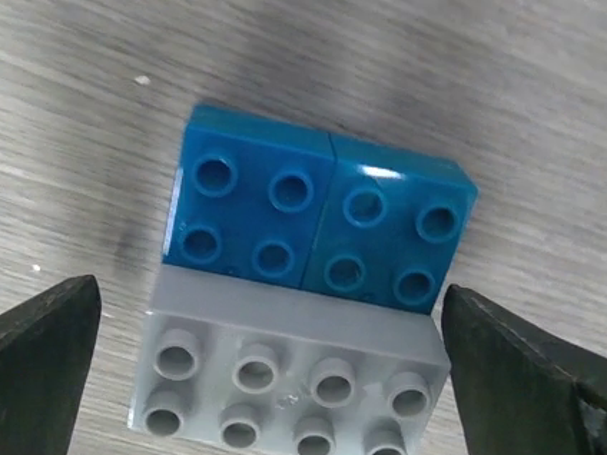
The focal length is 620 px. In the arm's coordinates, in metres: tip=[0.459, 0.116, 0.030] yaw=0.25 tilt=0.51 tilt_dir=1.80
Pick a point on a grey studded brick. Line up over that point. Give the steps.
Grey studded brick: at (291, 381)
Spot straight below the gripper: (265, 296)
Error right in the image ≈ 0.006 m
Error up in the image ≈ -0.008 m
Image right, in the arm's axes = (cos(yaw), sin(yaw)) = (cos(0.25), sin(0.25)) = (0.969, 0.247)
Image up, in the arm's axes = (-sin(yaw), cos(yaw)) = (-0.247, 0.969)
Move = error right · image right + error up · image up = 0.006 · (0.969, 0.247) + (-0.008) · (-0.247, 0.969) = (0.008, -0.006) m
Target = tip + move = (0.459, 0.116) + (0.008, -0.006) = (0.467, 0.110) m
Length of the move = √(0.008² + (-0.006)²) = 0.010 m
Lined up to begin with (within 0.02 m)? 0.010 < 0.02, so yes
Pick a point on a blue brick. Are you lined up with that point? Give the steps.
Blue brick: at (319, 222)
Spot straight below the gripper: (265, 296)
Error right in the image ≈ 0.012 m
Error up in the image ≈ 0.023 m
Image right, in the arm's axes = (cos(yaw), sin(yaw)) = (cos(0.25), sin(0.25)) = (0.969, 0.247)
Image up, in the arm's axes = (-sin(yaw), cos(yaw)) = (-0.247, 0.969)
Move = error right · image right + error up · image up = 0.012 · (0.969, 0.247) + 0.023 · (-0.247, 0.969) = (0.006, 0.025) m
Target = tip + move = (0.459, 0.116) + (0.006, 0.025) = (0.465, 0.141) m
Length of the move = √(0.006² + 0.025²) = 0.026 m
Lined up (within 0.02 m)? 0.026 ≥ 0.02, so no
